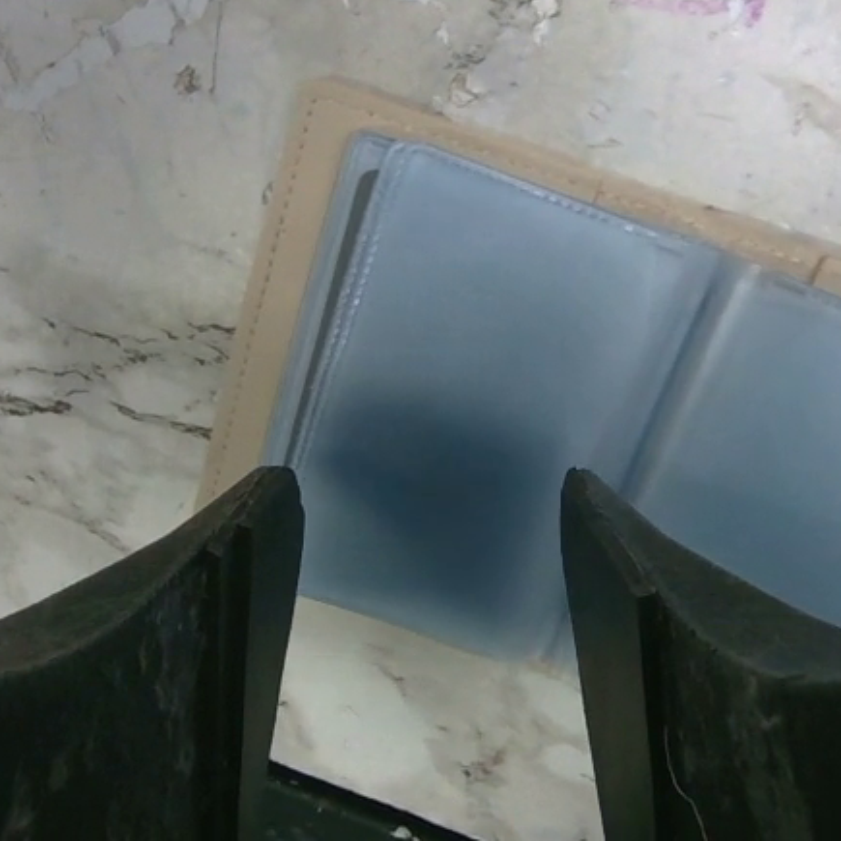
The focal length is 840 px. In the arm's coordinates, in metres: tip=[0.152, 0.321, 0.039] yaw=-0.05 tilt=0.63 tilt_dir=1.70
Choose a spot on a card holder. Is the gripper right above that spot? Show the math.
Card holder: at (534, 337)
Where the gripper would land: (450, 439)
Offset right in the picture ≈ 0.017 m
Offset up in the picture ≈ 0.023 m
Picture right, in the arm's axes = (cos(yaw), sin(yaw)) = (cos(-0.05), sin(-0.05)) = (0.999, -0.050)
Picture up, in the arm's axes = (-sin(yaw), cos(yaw)) = (0.050, 0.999)
Move = offset right · picture right + offset up · picture up = 0.017 · (0.999, -0.050) + 0.023 · (0.050, 0.999) = (0.018, 0.022) m
Target = tip + move = (0.152, 0.321) + (0.018, 0.022) = (0.170, 0.343) m
Length of the move = √(0.018² + 0.022²) = 0.028 m
Lined up (within 0.02 m)? 0.028 ≥ 0.02, so no
